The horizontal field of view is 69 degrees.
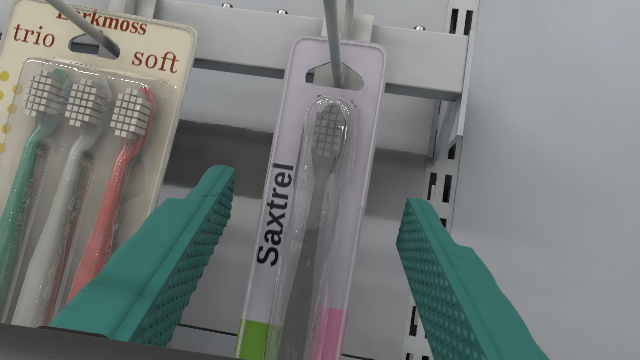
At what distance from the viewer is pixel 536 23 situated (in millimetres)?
291

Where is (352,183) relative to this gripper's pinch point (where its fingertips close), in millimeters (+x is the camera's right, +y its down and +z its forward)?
(15, -11, -11)

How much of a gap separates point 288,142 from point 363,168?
3.4 centimetres

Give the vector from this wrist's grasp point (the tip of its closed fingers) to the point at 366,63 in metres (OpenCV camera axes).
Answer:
(0.021, -0.062, -0.007)

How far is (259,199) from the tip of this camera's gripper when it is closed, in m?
0.088

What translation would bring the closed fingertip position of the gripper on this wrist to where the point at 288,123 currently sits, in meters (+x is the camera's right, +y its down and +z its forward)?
(-0.013, -0.037, -0.007)

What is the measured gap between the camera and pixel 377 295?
275mm

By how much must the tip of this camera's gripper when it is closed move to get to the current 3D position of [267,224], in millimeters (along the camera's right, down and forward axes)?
(-21, 7, -10)

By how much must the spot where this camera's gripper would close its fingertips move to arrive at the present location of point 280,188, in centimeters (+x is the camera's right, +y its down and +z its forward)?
(-1.6, -0.8, -0.9)

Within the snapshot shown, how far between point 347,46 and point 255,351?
135 millimetres

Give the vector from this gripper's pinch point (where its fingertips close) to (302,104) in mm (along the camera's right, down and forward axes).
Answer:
(-7, -45, -6)

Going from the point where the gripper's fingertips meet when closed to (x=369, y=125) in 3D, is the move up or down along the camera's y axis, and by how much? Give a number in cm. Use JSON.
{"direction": "up", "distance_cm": 3.5}

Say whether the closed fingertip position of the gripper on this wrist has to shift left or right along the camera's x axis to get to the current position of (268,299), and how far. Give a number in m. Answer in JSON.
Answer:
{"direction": "left", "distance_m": 0.021}

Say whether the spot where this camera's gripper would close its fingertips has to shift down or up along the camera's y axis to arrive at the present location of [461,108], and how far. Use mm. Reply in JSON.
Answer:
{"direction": "up", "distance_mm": 46}

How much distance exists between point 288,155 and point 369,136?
3.6 cm

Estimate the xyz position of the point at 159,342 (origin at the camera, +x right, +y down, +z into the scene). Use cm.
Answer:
(-4.0, 4.0, 11.5)

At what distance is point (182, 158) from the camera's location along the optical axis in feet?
0.968

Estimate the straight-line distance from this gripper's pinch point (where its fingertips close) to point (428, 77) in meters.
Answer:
0.083

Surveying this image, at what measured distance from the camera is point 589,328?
0.264 m

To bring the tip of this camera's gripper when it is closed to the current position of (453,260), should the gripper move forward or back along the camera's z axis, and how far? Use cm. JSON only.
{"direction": "back", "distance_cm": 5.9}
